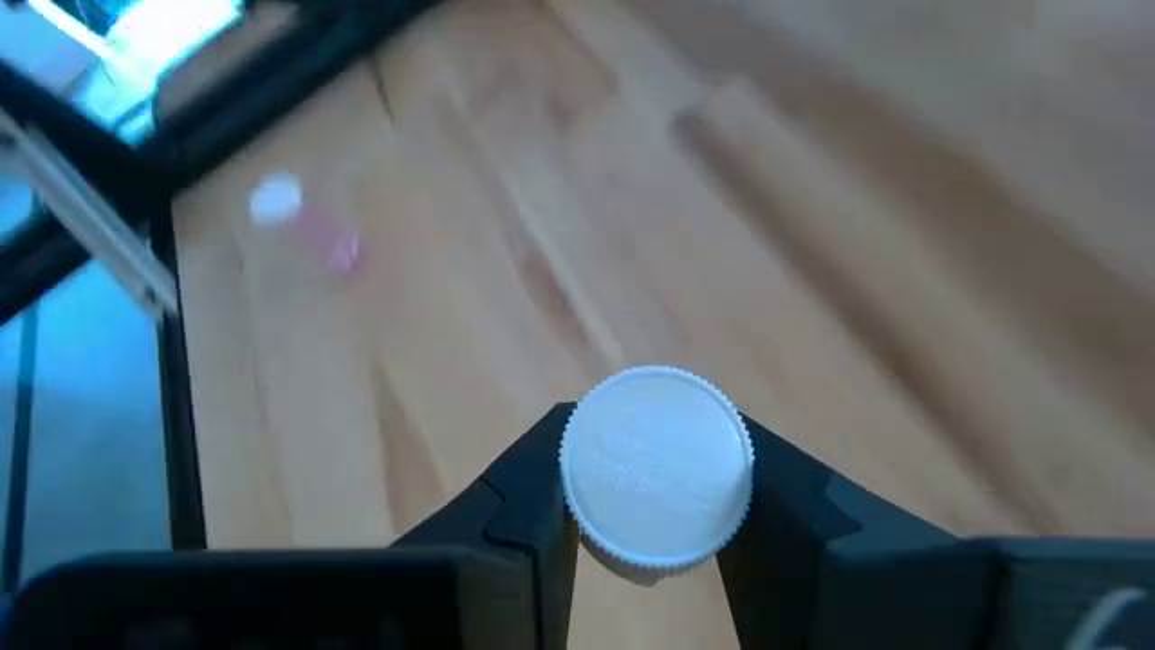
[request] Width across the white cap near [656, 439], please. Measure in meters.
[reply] 0.026 meters
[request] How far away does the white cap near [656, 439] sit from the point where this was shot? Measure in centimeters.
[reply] 8.0 centimeters
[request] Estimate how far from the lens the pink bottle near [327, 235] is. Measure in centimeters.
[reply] 35.8 centimeters
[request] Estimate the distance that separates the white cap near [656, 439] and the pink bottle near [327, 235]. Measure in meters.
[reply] 0.333 meters
